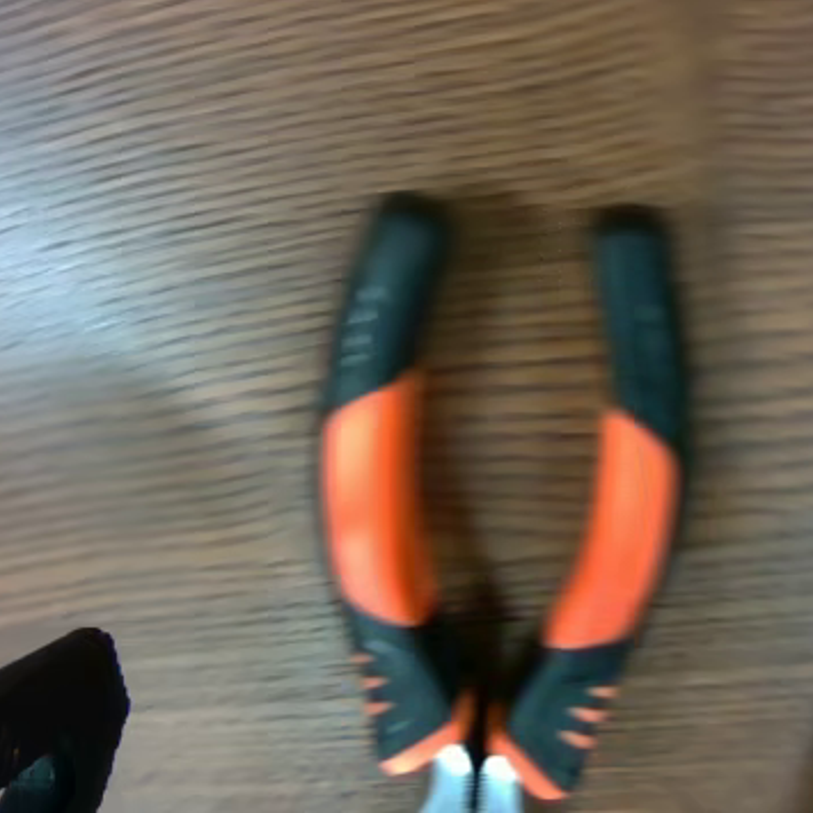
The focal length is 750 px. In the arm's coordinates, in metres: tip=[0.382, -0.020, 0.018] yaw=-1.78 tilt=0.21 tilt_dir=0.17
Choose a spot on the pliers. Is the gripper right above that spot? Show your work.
Pliers: at (614, 539)
Where the gripper would land: (495, 561)
Offset right in the picture ≈ 0.018 m
Offset up in the picture ≈ 0.012 m
Picture right, in the arm's axes = (cos(yaw), sin(yaw)) = (cos(-1.78), sin(-1.78)) = (-0.208, -0.978)
Picture up, in the arm's axes = (-sin(yaw), cos(yaw)) = (0.978, -0.208)
Move = offset right × picture right + offset up × picture up = 0.018 × (-0.208, -0.978) + 0.012 × (0.978, -0.208) = (0.008, -0.020) m
New position = tip + move = (0.382, -0.020) + (0.008, -0.020) = (0.390, -0.040) m
Distance to move = √(0.008² + (-0.020)²) = 0.022 m
Lined up (within 0.02 m)? 0.022 ≥ 0.02, so no
